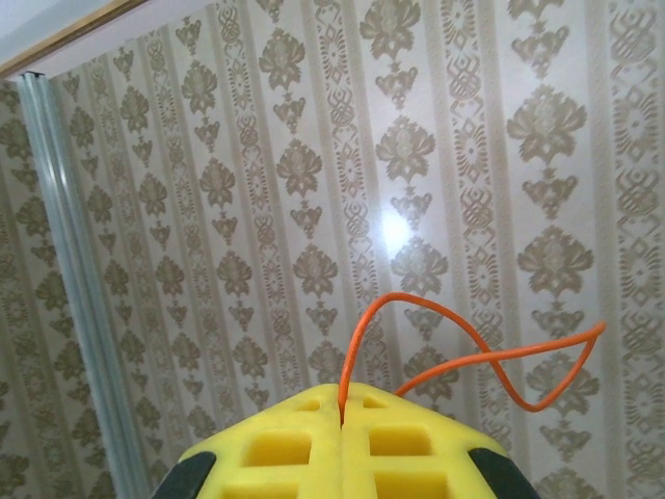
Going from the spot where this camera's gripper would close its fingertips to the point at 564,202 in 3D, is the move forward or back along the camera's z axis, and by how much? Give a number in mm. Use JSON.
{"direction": "forward", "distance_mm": 304}

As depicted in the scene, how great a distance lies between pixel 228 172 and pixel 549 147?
407 mm

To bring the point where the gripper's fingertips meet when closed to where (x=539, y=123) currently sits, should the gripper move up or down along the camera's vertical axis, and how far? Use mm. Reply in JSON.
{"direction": "up", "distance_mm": 159}

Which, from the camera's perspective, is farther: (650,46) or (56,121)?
(56,121)

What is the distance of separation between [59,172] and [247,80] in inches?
16.90

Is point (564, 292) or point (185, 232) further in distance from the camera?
point (185, 232)

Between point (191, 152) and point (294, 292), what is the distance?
0.26 metres

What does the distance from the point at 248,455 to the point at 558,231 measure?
418 millimetres

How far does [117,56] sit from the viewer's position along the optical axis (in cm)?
63.2

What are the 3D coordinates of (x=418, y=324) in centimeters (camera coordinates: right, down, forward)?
(10.0, 9.2, 49.3)

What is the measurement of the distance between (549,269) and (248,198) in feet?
1.27

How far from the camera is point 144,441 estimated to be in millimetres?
804

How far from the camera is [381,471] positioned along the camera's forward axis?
0.06 m

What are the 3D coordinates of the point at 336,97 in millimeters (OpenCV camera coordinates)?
(1, -182, 485)

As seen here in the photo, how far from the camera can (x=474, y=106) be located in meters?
0.42

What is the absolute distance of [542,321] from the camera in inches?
16.80

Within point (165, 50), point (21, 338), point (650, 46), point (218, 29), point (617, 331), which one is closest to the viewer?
point (650, 46)

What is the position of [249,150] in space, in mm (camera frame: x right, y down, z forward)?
(-117, -135, 554)

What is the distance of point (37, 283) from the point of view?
705 mm

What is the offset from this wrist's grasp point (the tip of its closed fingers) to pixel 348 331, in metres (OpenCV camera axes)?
(0.016, 0.073, 0.446)

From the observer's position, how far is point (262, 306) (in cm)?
59.7

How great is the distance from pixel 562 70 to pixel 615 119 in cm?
6.6

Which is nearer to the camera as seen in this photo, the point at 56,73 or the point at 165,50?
the point at 165,50

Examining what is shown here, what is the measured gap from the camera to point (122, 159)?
2.199ft

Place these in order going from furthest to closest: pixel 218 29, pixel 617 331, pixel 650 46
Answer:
pixel 218 29 > pixel 617 331 > pixel 650 46

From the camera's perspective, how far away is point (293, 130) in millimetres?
519

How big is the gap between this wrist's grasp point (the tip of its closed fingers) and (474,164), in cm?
38.7
